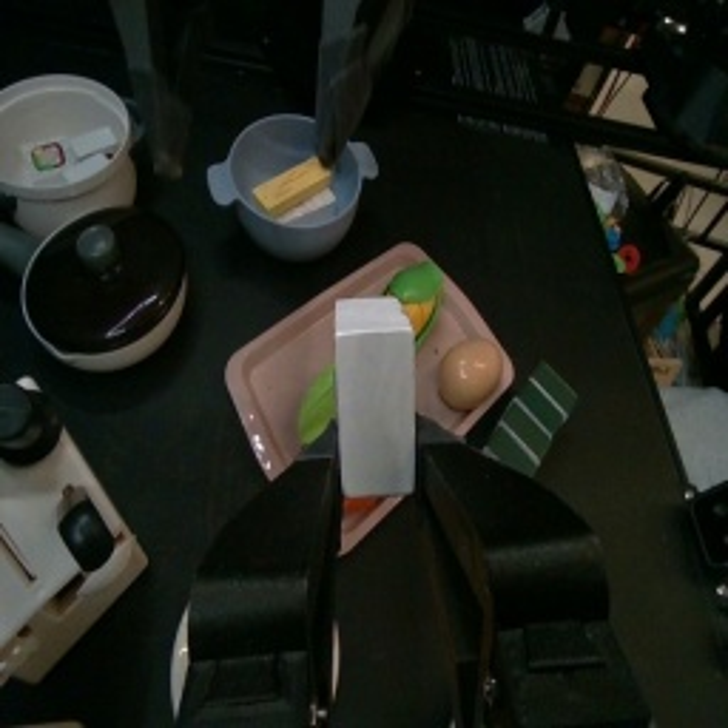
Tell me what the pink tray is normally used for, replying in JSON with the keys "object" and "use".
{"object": "pink tray", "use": "holding or carrying food and other small items"}

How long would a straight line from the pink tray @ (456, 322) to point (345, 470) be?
Close to 13.0 inches.

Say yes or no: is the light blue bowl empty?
No, it has blocks inside.

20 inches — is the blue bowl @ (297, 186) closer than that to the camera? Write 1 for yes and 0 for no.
1

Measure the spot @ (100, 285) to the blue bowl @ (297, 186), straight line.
~7.4 inches

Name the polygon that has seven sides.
A heptagon

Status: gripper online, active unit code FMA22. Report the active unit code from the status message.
FMA22

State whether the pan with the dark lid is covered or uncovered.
The pan is covered by its dark lid.

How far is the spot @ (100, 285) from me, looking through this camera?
Looks like 13.4 inches.

